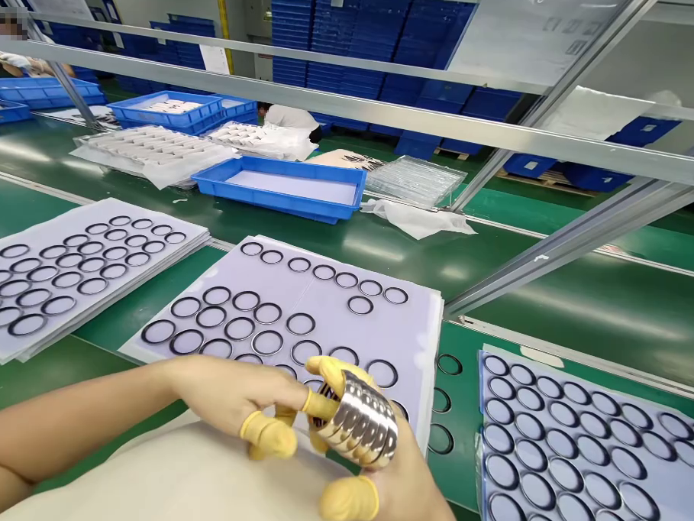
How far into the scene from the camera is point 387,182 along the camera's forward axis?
109.5cm

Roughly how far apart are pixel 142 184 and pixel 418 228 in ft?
3.784

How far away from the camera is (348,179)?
3.136ft

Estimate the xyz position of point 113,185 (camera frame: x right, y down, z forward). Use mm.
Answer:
(-993, -426, 891)

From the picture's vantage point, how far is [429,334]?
0.524 m

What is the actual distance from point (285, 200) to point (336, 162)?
627 millimetres

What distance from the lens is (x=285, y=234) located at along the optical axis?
104.3 cm

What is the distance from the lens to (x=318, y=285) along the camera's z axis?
0.540 m

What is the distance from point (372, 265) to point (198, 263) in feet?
2.924

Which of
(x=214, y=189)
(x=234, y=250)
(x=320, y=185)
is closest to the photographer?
(x=234, y=250)

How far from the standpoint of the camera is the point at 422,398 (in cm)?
43.2

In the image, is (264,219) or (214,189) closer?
(214,189)

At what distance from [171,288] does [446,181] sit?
1.270 m

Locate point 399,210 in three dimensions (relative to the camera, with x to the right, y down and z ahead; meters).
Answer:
(0.194, -0.251, 0.931)

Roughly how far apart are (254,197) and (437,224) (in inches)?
27.29

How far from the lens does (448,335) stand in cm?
66.4

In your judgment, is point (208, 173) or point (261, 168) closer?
point (208, 173)

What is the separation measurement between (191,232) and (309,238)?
0.488m

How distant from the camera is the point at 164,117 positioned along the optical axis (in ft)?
3.289

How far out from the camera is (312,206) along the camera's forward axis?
776mm

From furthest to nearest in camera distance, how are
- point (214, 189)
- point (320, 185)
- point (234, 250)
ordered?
point (320, 185), point (214, 189), point (234, 250)

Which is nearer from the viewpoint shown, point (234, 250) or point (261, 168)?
point (234, 250)

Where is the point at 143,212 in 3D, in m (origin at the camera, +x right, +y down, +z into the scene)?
(-0.652, -0.203, 0.689)
